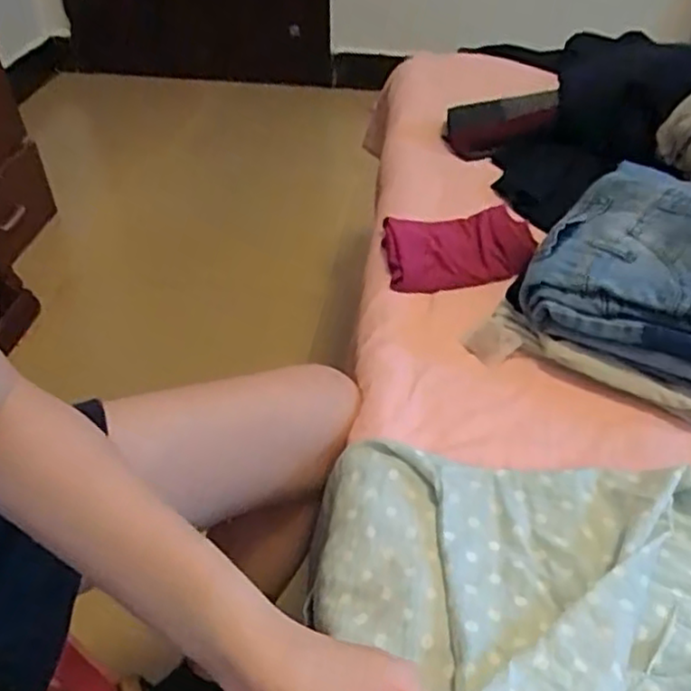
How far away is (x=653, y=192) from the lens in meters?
0.699

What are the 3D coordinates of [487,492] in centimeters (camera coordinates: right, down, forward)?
(10.8, 11.3, 52.4)

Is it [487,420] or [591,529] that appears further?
[487,420]

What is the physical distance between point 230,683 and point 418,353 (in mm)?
397

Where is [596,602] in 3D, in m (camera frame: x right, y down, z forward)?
(0.158, 0.162, 0.429)

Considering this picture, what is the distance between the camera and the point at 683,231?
25.40 inches

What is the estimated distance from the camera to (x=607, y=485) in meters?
0.527

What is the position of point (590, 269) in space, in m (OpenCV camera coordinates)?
(0.227, -0.070, 0.639)

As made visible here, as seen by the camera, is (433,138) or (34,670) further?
(433,138)

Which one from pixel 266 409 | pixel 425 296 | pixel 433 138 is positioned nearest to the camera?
pixel 266 409

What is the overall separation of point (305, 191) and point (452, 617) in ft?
6.260

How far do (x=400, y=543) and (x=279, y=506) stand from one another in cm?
16.4

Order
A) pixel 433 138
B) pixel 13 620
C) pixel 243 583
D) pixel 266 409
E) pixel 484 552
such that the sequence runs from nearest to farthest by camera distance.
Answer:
pixel 243 583
pixel 13 620
pixel 484 552
pixel 266 409
pixel 433 138

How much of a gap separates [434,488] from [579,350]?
196 millimetres

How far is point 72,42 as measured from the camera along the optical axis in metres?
2.386

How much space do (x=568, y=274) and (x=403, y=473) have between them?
0.248 m

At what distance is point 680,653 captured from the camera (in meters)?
0.419

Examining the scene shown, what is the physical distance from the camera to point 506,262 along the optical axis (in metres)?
0.740

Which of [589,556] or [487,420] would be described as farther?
[487,420]

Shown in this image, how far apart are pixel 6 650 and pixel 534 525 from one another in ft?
1.211

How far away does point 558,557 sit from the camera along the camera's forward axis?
1.597 ft

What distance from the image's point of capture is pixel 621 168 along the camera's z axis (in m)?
0.749

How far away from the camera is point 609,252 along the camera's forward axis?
25.60 inches
